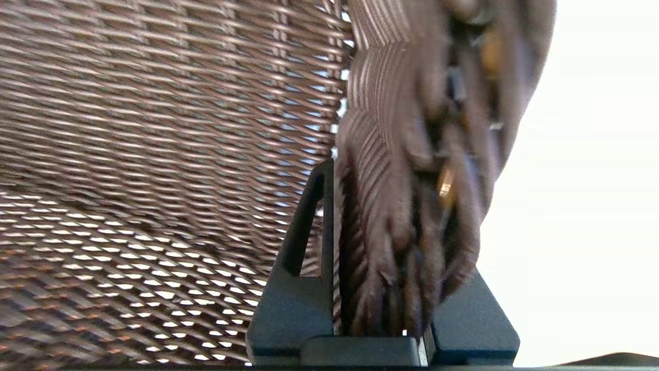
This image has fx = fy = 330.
straight-line distance point x=625, y=223 to point x=619, y=233 (inches) = 0.3
distance from camera to point x=619, y=233 (inches) = 7.9
point x=542, y=341 depth from viewpoint (inches) = 9.6
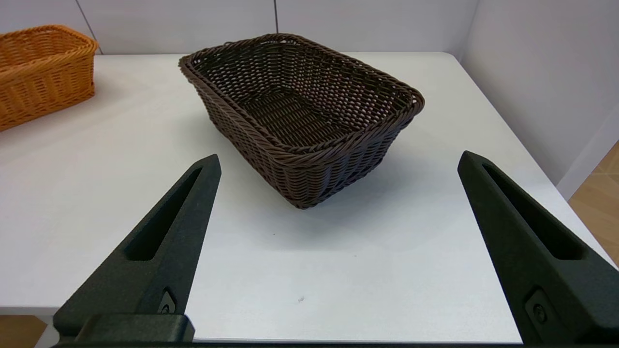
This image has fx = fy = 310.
straight-line distance point x=56, y=221 to point x=73, y=221 (inches) = 0.7
distance from camera to point x=73, y=221 (inches) = 13.0
point x=287, y=250 depth from viewpoint (inches) = 11.6
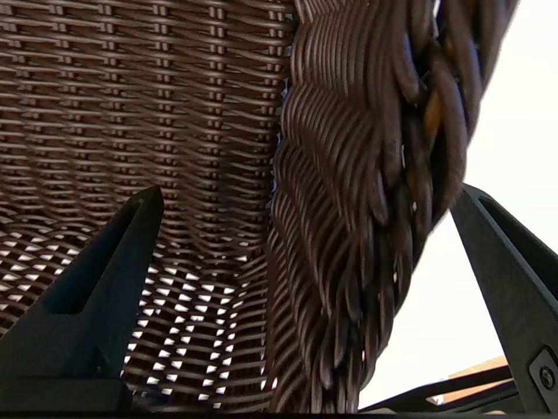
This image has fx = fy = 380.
straight-line distance point x=238, y=182 to point x=33, y=351 (inches) = 4.5
distance from camera to point x=176, y=68 (inches) = 5.9
point x=39, y=379 depth from viewpoint (inches) = 2.5
